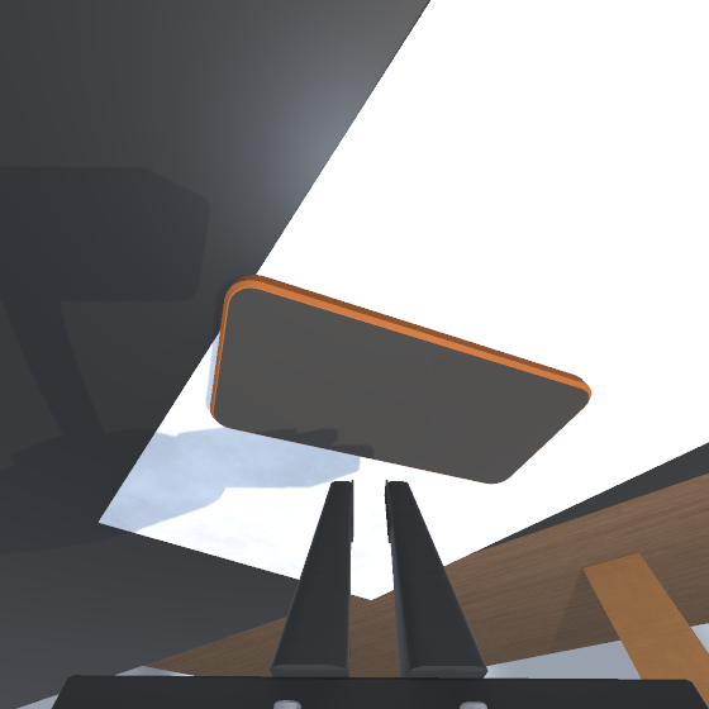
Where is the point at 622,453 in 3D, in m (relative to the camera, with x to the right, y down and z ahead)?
(0.141, 0.052, 0.168)

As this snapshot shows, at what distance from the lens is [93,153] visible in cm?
8.9

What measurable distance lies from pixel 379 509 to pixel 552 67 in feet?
0.677

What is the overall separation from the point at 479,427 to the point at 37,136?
0.584 feet

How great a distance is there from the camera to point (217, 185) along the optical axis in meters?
0.094

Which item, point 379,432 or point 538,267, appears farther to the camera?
point 379,432

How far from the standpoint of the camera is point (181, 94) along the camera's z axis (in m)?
0.082

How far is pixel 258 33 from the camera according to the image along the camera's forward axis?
0.076 m

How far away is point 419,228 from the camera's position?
101mm

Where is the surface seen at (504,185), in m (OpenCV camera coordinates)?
(0.044, -0.050, 0.094)

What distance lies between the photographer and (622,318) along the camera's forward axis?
0.120 metres

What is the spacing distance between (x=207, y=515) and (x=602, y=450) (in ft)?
0.749

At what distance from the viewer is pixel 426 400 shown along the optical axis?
0.132 m

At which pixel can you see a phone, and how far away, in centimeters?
(381, 385), 12.7 centimeters

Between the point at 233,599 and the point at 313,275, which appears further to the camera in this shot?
the point at 233,599

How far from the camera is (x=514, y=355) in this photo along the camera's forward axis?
130mm

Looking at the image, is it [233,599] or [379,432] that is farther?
[233,599]

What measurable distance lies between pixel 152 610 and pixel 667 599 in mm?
2603
